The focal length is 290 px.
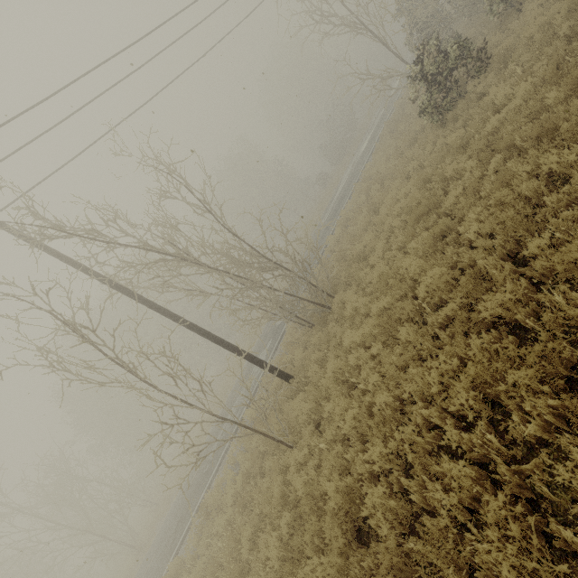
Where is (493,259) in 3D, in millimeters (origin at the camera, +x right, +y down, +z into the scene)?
(3597, -516, 5082)

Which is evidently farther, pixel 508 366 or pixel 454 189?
pixel 454 189

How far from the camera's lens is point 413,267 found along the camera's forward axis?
23.5 feet

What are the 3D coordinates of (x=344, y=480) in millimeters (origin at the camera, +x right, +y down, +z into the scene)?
(1013, 3502, 5273)

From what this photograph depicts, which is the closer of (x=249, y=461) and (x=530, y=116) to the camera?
(x=530, y=116)

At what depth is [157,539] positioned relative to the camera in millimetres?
16969

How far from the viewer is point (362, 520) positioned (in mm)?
4875

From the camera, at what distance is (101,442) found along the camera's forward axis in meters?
31.3

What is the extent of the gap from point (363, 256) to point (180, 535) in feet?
49.8

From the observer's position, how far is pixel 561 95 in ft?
18.3

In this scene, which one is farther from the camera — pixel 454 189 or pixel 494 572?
pixel 454 189

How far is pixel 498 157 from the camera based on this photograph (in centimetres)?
652

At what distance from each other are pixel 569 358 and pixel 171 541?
713 inches

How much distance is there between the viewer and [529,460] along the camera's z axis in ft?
11.1

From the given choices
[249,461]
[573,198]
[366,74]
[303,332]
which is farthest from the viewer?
[366,74]

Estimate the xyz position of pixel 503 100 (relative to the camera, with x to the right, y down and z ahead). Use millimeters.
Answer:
(5619, -4933, 7570)

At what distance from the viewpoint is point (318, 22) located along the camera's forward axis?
15.8 m

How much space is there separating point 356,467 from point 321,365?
4.27m

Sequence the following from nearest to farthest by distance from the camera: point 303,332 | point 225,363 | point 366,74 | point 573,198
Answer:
point 573,198, point 303,332, point 366,74, point 225,363

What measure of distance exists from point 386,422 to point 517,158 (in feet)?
20.0

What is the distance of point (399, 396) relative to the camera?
18.4 feet
